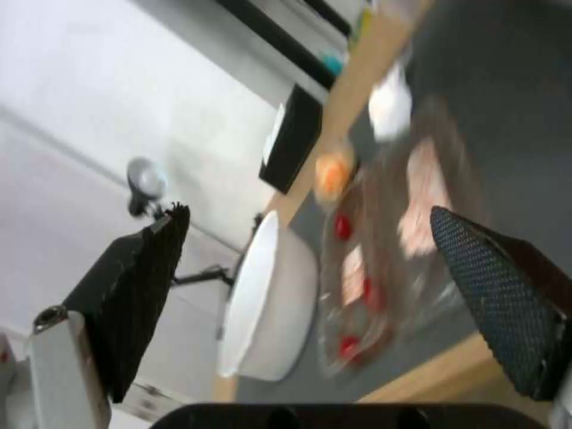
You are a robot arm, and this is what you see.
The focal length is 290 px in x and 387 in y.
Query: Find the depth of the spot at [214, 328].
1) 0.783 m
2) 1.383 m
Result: 2
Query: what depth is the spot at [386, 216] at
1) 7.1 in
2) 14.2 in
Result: 2
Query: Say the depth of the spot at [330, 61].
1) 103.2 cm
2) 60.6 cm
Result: 1
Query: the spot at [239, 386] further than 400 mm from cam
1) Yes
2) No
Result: 1
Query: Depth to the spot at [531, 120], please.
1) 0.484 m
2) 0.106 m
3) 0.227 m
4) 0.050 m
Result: 3
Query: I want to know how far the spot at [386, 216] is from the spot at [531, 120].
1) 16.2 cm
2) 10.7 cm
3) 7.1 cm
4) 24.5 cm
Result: 1
